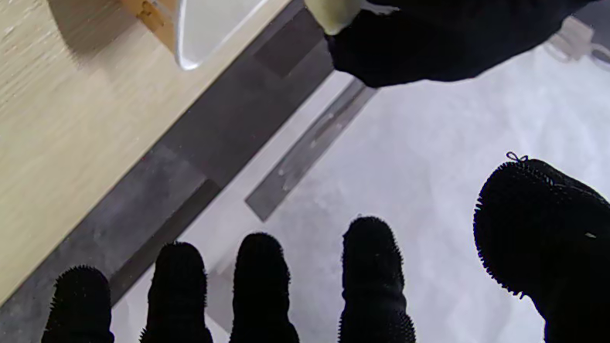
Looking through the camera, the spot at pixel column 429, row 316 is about 48.8 cm away.
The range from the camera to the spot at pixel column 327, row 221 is 51.4 cm.
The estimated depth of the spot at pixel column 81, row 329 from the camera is 10.0 cm.
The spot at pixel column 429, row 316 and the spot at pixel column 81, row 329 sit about 45.4 cm from each other.
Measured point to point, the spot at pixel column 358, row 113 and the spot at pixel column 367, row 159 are 6.7 cm apart.
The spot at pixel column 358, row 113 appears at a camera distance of 57.4 cm.
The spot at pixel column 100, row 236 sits 43.7 cm from the camera.
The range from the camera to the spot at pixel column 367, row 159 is 55.1 cm.
